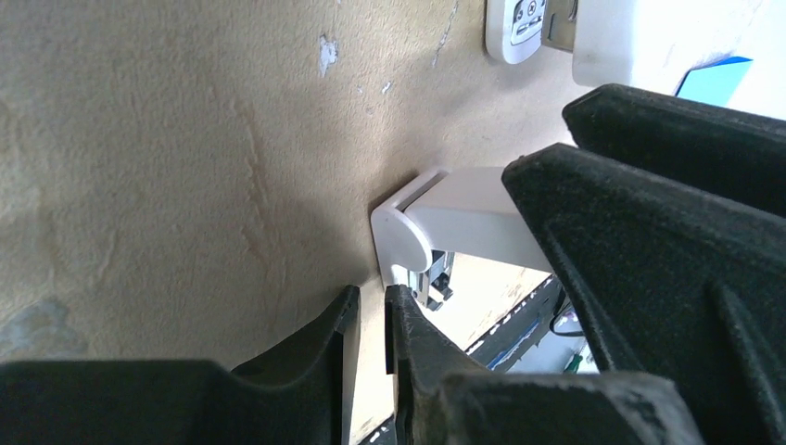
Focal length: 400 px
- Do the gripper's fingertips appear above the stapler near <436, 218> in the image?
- No.
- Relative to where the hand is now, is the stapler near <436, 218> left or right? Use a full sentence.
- Relative to my fingers, the stapler near <436, 218> is on my right.
